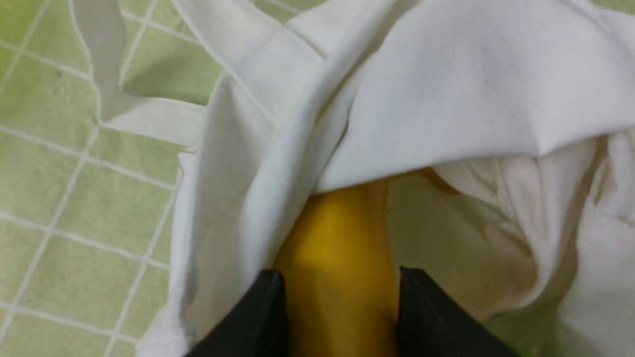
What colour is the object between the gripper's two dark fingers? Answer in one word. Orange
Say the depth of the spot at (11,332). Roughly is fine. 22 centimeters
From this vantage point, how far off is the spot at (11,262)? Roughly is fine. 22 centimeters
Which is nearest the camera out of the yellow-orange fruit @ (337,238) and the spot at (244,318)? the spot at (244,318)
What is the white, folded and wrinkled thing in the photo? It is a piece of white cloth, possibly a fabric bag.
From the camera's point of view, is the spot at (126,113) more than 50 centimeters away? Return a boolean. false
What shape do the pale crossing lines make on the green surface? The pale lines cross to make a grid of squares.
